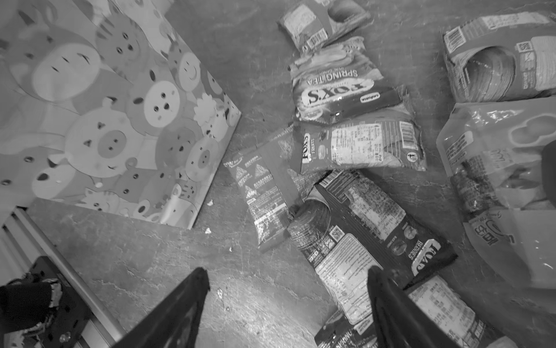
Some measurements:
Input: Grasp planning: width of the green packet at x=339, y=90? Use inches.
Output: approx. 4.9 inches
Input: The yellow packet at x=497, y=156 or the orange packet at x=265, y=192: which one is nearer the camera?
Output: the yellow packet
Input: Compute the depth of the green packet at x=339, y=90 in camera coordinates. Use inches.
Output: approx. 10.6 inches
